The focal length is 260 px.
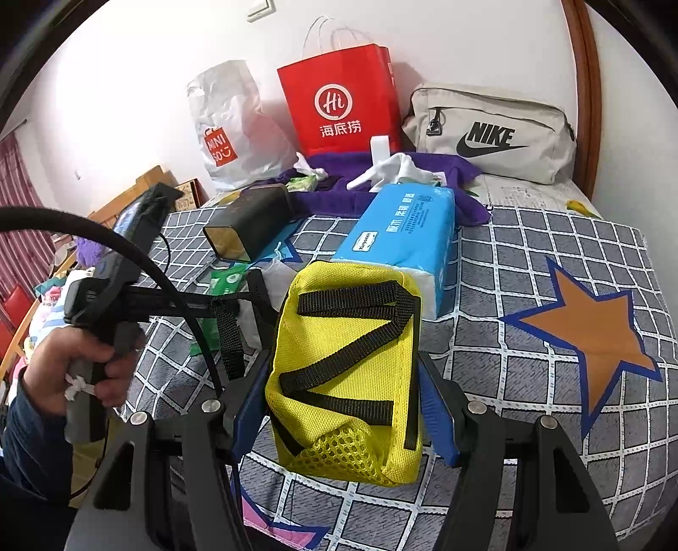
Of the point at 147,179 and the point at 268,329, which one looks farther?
the point at 147,179

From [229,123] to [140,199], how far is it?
43.0 cm

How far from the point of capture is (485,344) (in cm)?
17.7

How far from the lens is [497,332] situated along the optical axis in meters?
0.183

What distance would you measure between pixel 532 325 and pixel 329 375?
0.180 metres

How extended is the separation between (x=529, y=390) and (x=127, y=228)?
30.7 centimetres

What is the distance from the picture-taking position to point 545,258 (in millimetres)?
233

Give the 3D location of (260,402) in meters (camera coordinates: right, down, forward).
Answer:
(-0.032, 0.044, 0.090)

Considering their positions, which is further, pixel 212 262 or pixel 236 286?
pixel 212 262

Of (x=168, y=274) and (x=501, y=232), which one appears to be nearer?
(x=501, y=232)

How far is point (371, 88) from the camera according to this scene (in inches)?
15.89

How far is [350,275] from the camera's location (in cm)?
12.7

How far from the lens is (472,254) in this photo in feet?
0.849

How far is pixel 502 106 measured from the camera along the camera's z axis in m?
0.337

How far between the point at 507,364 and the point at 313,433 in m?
0.146

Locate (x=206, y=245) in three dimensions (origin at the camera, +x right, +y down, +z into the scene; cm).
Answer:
(-24.3, -7.6, 41.1)

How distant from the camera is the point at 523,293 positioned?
0.686ft

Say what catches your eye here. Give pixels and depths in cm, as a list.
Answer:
- beige pouch [492,132]: 35.7 cm
- red bag [339,102]: 44.3 cm
- white plastic bag [225,127]: 45.8 cm
- yellow fabric pouch [352,373]: 10.8 cm
